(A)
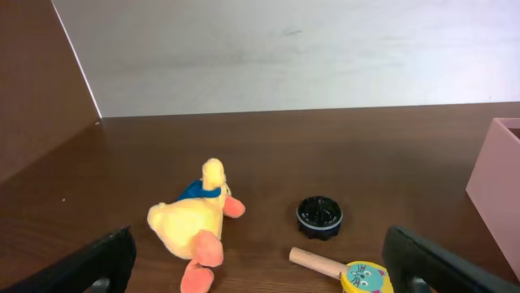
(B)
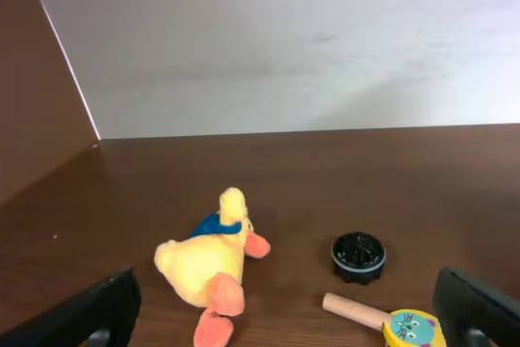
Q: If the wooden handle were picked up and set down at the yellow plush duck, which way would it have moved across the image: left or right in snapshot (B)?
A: Left
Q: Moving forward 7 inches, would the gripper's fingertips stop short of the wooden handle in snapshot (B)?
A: No
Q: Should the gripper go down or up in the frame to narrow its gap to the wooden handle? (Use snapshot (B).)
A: Down
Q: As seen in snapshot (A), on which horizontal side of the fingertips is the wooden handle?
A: Right
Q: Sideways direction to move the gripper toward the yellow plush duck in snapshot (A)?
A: Left
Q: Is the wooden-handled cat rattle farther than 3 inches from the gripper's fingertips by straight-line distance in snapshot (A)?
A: Yes
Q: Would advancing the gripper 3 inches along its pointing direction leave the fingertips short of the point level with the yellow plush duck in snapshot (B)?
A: Yes
